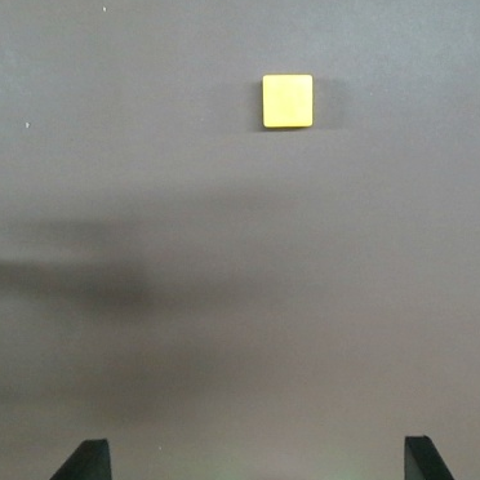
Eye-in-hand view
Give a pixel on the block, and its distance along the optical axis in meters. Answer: (288, 101), 0.510 metres
